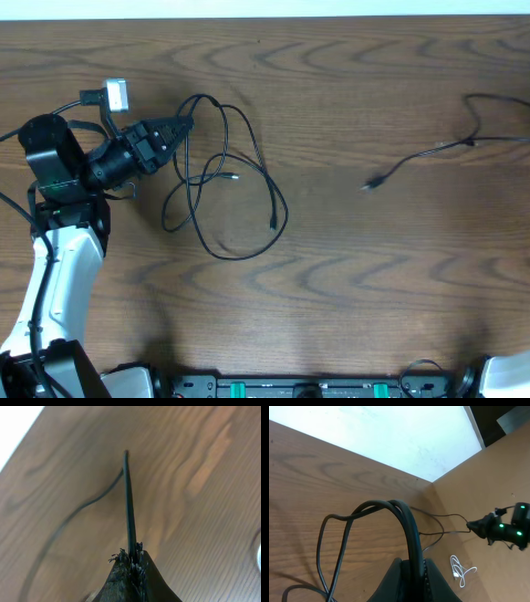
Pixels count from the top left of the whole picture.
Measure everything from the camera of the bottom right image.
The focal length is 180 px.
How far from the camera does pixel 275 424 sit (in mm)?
401

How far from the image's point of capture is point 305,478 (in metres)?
0.39

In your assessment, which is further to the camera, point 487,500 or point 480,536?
point 487,500

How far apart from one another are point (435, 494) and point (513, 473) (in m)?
0.43

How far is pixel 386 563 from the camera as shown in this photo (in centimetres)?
44.4

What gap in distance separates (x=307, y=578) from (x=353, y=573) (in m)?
0.09

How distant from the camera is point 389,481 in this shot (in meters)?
0.69

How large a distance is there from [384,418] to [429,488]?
0.58 metres

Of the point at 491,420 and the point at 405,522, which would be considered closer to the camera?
the point at 405,522

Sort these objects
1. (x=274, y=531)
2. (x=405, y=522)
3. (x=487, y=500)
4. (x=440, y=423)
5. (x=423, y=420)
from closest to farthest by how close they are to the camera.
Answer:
(x=405, y=522) < (x=274, y=531) < (x=423, y=420) < (x=440, y=423) < (x=487, y=500)

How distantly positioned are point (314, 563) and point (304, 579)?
1.16 inches

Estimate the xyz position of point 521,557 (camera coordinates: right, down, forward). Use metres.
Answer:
(0.614, 0.270, 0.835)

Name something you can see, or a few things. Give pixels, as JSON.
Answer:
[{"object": "looped cable", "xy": [410, 523]}]

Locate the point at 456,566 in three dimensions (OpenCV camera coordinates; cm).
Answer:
(25.9, 28.0, 77.3)

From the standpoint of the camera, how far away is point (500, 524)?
1.767ft

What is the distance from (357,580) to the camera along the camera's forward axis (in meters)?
0.36

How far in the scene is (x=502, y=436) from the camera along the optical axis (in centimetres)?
90.1

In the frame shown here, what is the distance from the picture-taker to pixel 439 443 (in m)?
0.75
